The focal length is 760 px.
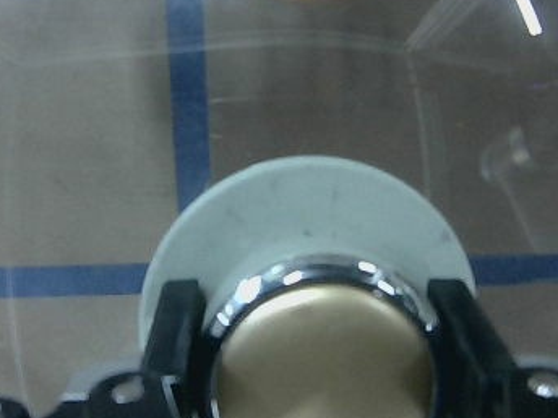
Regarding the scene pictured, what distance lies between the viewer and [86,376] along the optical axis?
230mm

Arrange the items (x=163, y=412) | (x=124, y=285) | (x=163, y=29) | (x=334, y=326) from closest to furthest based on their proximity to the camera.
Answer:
(x=163, y=412), (x=334, y=326), (x=163, y=29), (x=124, y=285)

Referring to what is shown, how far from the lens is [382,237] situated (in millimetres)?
150

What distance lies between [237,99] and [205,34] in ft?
0.06

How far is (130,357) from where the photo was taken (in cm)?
23.4

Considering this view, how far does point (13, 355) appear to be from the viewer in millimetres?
230

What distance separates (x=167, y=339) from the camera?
13.1 centimetres

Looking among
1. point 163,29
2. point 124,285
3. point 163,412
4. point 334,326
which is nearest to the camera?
point 163,412

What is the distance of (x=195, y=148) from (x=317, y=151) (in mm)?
34

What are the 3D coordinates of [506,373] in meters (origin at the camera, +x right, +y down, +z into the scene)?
(0.034, 0.025, 0.117)

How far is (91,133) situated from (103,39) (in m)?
0.03

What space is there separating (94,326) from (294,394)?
0.372 feet

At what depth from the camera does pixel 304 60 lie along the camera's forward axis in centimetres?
20.2

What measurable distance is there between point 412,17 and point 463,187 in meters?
0.05

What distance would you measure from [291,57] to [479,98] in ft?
0.17

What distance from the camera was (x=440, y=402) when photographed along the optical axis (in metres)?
0.14

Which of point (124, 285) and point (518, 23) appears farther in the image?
point (124, 285)

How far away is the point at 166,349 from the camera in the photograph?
0.419ft

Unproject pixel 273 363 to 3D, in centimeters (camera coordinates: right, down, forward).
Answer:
(-0.1, 2.6, 13.2)

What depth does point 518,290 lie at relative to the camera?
23.0 cm

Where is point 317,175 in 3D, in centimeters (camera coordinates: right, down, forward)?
(0.7, -0.7, 15.0)

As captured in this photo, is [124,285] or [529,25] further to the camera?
[124,285]

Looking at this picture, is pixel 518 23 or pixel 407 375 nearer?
pixel 407 375
